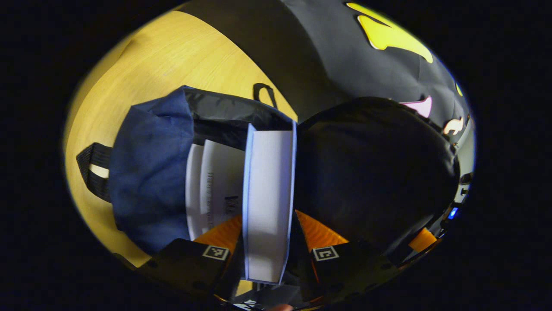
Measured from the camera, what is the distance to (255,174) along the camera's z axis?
0.102 meters

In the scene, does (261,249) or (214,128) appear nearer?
(261,249)

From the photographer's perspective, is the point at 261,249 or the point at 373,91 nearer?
the point at 261,249

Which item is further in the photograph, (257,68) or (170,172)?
(257,68)

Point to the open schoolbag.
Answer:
(148, 172)

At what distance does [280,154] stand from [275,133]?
20 millimetres

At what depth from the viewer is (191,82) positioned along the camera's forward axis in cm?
16.0

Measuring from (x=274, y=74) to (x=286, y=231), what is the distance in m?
0.447

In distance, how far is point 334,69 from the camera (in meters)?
0.273

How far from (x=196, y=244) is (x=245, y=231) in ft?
0.138

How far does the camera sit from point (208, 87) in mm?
192

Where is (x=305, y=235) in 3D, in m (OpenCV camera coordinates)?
(0.022, 0.067, 0.086)

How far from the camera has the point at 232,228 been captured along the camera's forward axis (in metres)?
0.096

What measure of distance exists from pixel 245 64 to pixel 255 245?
0.409 metres

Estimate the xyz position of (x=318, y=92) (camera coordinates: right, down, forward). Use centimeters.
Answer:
(14.6, -24.6, 39.7)

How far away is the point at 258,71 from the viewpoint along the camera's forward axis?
1.083ft

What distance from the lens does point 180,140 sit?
0.438ft

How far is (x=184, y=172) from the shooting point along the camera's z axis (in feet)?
0.456
